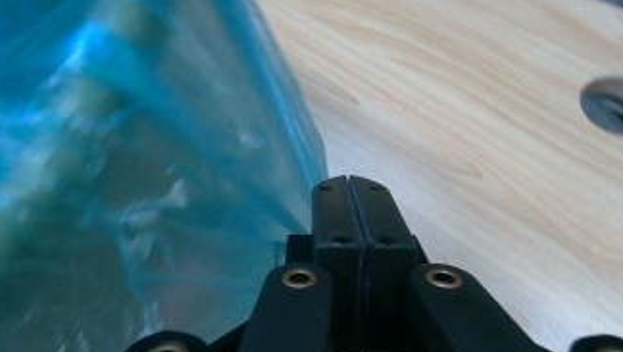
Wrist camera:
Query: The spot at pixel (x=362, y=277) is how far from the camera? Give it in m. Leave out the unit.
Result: 0.081
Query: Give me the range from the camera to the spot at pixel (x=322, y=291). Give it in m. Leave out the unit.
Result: 0.070
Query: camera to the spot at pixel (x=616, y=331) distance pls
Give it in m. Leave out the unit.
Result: 0.216
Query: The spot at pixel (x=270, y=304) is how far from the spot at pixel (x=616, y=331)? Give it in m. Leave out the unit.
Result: 0.232
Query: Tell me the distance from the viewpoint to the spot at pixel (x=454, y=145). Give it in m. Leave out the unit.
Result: 0.280
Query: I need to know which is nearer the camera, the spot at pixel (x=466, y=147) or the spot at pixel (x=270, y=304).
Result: spot at pixel (x=270, y=304)
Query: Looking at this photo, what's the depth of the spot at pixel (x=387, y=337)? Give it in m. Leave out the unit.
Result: 0.082
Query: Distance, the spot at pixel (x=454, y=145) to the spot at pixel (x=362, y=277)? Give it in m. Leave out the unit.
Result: 0.220
